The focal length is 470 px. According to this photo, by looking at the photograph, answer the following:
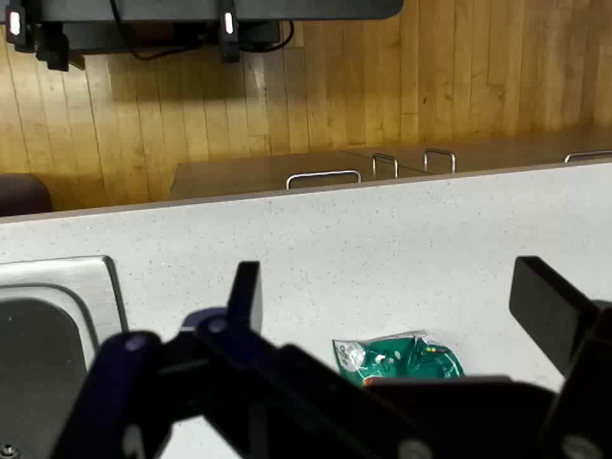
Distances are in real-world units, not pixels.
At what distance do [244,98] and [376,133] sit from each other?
0.41 metres

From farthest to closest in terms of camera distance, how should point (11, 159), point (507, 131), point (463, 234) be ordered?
point (507, 131) → point (11, 159) → point (463, 234)

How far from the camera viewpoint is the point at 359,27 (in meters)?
1.33

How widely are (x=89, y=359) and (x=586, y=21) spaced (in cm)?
169.2

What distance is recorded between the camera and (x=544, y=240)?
0.60 meters

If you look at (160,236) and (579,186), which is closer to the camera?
(160,236)

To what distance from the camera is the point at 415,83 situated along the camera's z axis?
4.613 ft

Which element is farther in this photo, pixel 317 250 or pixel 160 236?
pixel 317 250

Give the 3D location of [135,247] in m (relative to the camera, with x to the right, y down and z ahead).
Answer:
(-0.176, 0.018, 0.479)

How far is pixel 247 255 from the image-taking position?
0.51 meters

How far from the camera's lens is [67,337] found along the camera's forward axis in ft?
1.68

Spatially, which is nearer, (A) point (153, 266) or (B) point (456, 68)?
(A) point (153, 266)

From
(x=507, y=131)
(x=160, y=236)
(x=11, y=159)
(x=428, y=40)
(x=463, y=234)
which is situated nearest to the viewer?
(x=160, y=236)

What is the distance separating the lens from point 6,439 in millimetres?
627

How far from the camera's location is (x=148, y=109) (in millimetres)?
1257

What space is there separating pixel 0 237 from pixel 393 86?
46.52 inches

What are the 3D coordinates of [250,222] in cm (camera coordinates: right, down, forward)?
(-6.0, -0.7, 50.1)

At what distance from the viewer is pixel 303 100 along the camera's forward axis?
134.4 centimetres

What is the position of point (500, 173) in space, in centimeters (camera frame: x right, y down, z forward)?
(23.3, -6.7, 56.2)

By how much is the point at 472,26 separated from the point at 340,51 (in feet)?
1.38

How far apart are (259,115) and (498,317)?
927 millimetres

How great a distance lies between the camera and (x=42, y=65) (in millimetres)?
1174

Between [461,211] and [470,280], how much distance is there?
92 millimetres
